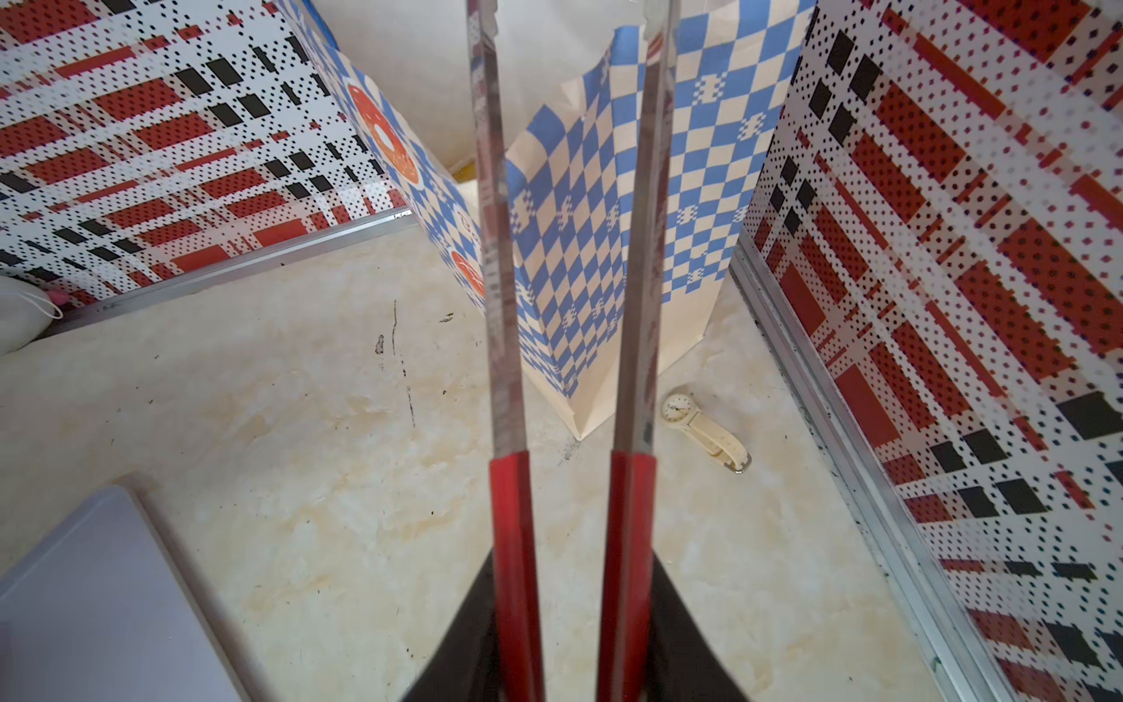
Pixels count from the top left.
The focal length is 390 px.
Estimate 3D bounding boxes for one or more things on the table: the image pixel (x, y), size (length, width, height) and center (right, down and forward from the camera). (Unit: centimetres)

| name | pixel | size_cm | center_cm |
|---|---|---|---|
| white object | [678, 411] | [7.7, 2.5, 3.3] | [11.8, 6.1, 32.5] |

